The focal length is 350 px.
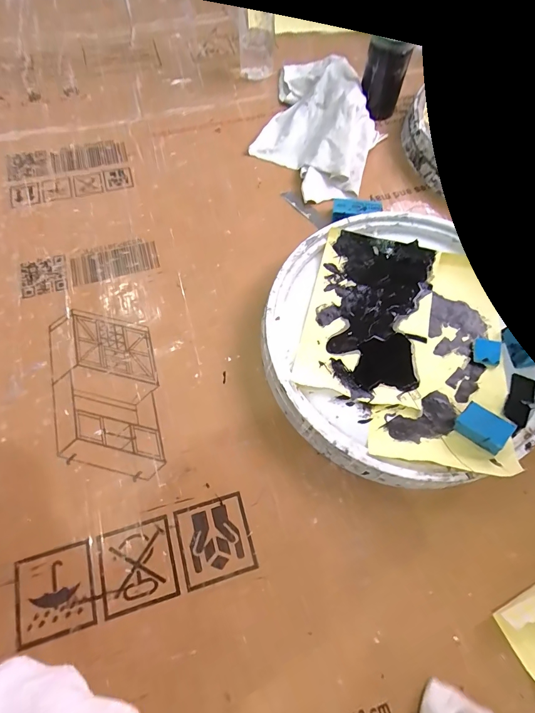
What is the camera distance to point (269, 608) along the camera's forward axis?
0.964ft

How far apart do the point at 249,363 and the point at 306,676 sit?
267 millimetres

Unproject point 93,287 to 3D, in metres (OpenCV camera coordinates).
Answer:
(-0.198, -0.079, 0.402)

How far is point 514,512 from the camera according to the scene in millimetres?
320

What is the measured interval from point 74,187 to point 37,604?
449 millimetres

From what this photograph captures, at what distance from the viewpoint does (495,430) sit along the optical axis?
0.978 feet

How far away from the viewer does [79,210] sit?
439 mm

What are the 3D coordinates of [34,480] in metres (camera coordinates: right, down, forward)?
(-0.214, 0.114, 0.326)

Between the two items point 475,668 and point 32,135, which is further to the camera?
point 32,135

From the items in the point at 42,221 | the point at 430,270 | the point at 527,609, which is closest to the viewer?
the point at 527,609

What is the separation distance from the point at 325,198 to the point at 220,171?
0.470ft

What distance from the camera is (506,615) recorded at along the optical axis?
280mm

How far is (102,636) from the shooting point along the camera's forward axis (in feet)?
0.935

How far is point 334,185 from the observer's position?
45.3cm

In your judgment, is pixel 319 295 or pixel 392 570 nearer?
pixel 392 570

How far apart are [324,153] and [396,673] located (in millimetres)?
542

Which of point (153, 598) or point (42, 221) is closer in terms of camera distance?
point (153, 598)

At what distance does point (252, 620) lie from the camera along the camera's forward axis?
0.954 ft

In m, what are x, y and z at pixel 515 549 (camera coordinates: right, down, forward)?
(0.218, 0.169, 0.311)

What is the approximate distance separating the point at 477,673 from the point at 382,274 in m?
0.358

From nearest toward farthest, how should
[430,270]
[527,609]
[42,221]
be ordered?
[527,609] < [430,270] < [42,221]

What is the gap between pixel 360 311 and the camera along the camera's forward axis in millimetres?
369

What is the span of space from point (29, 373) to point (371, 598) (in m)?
0.385
